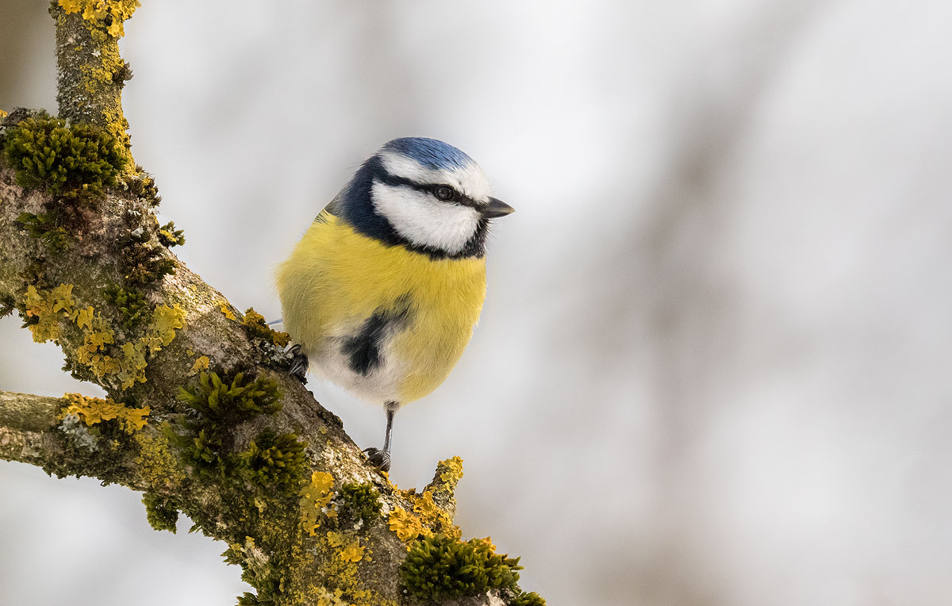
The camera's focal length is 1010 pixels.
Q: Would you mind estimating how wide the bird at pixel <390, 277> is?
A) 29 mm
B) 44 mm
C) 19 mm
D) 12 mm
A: B
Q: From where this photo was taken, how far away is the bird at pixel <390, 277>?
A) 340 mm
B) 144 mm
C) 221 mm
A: C
